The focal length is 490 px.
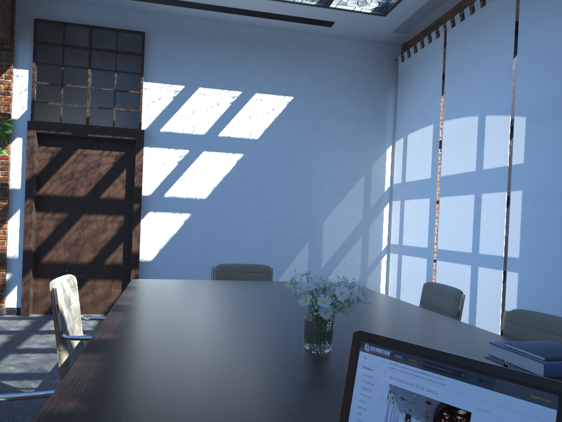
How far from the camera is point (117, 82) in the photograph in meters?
6.29

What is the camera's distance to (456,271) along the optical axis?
5.43 m

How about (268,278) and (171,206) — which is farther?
(171,206)

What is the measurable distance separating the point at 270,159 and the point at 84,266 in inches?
113

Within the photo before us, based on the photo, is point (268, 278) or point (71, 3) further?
point (71, 3)

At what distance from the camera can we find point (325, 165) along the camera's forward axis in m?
6.97

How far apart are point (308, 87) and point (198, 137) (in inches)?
67.6

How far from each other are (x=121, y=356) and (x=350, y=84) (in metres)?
6.13

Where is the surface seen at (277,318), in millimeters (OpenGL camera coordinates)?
(-15, -444, -2440)

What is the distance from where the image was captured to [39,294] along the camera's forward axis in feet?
20.5

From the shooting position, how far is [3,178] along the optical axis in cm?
601

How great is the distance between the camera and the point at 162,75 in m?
6.45

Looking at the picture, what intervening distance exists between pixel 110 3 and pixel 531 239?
5634 mm

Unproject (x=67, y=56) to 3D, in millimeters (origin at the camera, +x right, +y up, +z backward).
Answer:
(-2697, 2193, -6152)

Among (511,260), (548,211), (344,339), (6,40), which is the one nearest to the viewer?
(344,339)

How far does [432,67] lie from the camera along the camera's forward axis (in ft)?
20.1

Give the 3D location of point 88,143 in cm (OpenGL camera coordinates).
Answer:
(-250, 113, -633)

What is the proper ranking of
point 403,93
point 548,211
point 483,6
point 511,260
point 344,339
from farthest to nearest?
point 403,93 → point 483,6 → point 511,260 → point 548,211 → point 344,339

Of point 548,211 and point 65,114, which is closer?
point 548,211

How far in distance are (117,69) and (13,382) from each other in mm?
4144

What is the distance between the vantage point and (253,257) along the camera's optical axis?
677 centimetres

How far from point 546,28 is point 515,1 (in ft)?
1.96

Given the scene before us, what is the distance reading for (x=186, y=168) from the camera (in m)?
6.54
